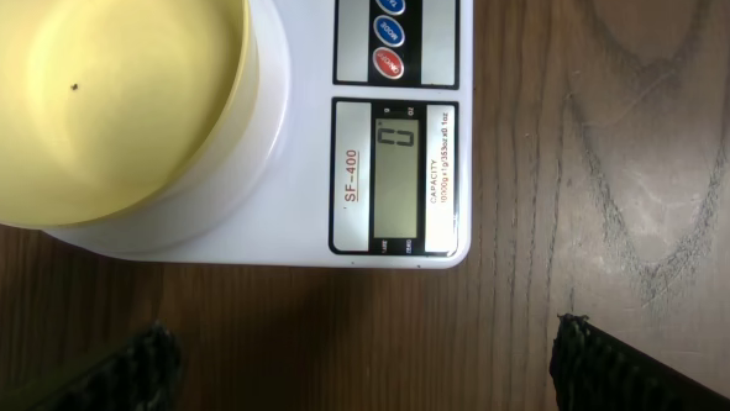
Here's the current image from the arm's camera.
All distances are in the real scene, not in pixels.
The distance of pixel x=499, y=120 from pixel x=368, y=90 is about 6 centimetres.
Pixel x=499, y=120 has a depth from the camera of 19 centimetres.
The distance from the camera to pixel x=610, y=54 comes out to 19 centimetres.
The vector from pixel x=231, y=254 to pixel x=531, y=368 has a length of 15 centimetres.
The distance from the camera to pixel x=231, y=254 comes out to 17 centimetres.
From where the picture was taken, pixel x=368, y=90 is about 18 centimetres away.
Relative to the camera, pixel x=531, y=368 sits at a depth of 18 centimetres.
